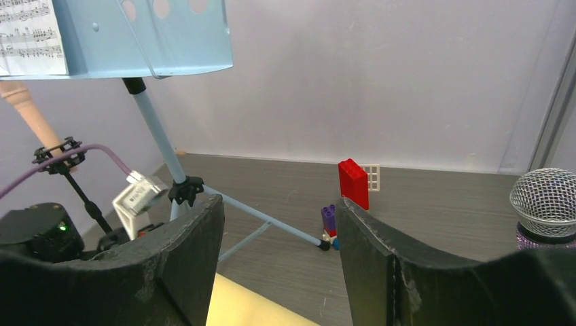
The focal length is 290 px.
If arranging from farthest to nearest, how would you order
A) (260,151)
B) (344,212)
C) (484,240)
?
(260,151) > (484,240) > (344,212)

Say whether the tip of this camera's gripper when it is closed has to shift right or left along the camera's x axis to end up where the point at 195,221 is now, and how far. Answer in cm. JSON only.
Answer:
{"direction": "left", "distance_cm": 2.8}

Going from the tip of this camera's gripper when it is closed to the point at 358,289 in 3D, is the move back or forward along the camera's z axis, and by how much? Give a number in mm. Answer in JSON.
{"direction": "back", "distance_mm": 45}

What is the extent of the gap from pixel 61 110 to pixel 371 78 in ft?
2.85

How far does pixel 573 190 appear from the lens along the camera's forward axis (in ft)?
0.71

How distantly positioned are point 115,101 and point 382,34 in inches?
33.80

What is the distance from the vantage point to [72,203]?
0.87 meters

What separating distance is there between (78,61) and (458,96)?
737 mm

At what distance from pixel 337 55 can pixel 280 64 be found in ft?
0.53

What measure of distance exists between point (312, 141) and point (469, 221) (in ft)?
1.52

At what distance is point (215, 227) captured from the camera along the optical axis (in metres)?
0.13

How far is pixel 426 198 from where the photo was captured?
705 mm

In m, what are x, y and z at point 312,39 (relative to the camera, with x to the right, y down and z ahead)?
(0.071, -0.319, 0.735)

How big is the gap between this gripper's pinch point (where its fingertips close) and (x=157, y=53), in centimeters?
24.5

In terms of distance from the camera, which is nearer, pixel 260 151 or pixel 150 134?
pixel 260 151

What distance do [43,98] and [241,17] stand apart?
58.2cm

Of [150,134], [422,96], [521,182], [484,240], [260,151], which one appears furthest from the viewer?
[150,134]

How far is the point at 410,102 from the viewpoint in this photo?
73.2 centimetres

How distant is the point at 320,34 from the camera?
722mm

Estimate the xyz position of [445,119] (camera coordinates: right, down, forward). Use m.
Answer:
(0.398, -0.118, 0.723)

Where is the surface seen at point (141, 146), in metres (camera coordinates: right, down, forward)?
(-0.533, -0.076, 1.091)

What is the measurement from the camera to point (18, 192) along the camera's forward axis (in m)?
0.76

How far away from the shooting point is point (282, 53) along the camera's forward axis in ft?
2.58

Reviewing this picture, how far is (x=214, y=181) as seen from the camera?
0.94 m

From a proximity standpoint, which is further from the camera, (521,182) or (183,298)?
(521,182)

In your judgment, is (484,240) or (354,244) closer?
(354,244)

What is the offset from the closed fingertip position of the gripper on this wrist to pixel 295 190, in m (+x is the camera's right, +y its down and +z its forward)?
(0.035, 0.049, 0.676)
